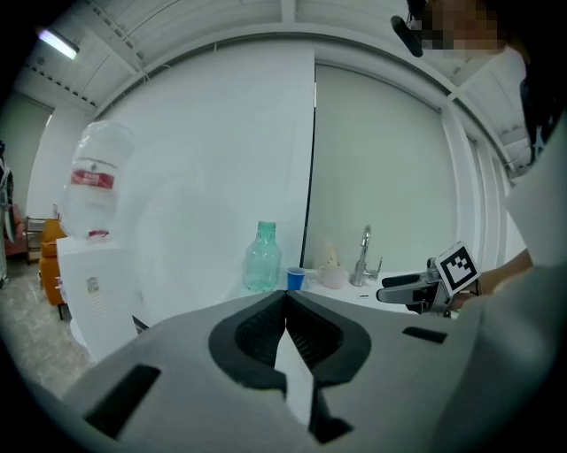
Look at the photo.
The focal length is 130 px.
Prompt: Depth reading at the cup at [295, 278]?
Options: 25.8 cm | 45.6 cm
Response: 45.6 cm

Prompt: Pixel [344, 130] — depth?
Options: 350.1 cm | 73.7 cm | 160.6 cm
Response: 73.7 cm

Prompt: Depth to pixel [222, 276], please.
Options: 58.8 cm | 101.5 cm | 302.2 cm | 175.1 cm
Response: 58.8 cm

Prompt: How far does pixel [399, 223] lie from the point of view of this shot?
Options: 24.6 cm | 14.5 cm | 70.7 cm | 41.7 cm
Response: 70.7 cm

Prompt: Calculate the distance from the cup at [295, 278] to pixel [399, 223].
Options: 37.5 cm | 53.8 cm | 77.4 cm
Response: 77.4 cm

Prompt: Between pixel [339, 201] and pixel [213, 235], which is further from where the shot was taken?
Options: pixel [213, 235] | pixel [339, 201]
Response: pixel [339, 201]

